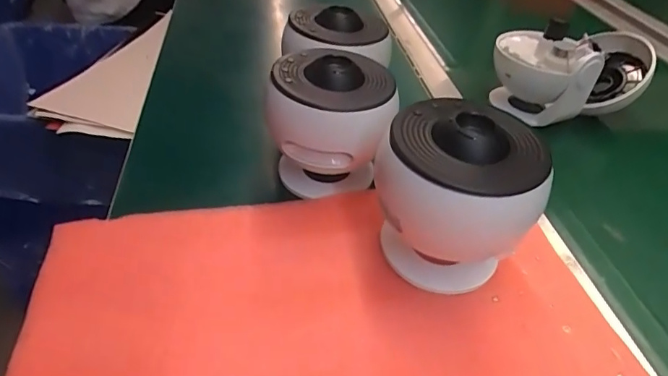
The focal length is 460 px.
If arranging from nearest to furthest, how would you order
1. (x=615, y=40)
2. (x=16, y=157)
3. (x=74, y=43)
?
(x=615, y=40), (x=16, y=157), (x=74, y=43)

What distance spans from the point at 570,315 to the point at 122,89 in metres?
0.924

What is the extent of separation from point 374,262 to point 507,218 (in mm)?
113

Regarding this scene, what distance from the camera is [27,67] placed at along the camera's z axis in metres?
1.021

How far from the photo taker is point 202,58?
2.924 feet

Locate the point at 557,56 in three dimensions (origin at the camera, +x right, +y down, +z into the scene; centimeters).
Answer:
(24.3, -14.3, 50.0)

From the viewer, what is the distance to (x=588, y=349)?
0.309 metres

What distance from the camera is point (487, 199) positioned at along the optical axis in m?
0.270

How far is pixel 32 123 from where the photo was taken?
73.4 cm

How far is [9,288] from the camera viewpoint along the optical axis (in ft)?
2.956

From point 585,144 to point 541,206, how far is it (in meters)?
0.331

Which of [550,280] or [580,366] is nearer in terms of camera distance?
[580,366]

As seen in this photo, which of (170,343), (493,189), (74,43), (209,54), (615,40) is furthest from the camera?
(74,43)

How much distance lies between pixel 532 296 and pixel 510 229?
0.266 ft

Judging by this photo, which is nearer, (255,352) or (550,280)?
(255,352)

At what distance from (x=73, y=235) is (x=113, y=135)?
0.413 metres

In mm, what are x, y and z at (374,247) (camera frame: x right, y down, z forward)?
(32, 47, 363)

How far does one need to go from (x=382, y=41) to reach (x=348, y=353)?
0.298 meters

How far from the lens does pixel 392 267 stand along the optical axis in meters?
0.352

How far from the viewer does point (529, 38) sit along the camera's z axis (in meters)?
0.579

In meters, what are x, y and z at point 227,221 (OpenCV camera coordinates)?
(-0.087, 0.027, 0.374)

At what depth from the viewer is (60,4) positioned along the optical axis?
1.214 metres

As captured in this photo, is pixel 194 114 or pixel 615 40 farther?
pixel 194 114
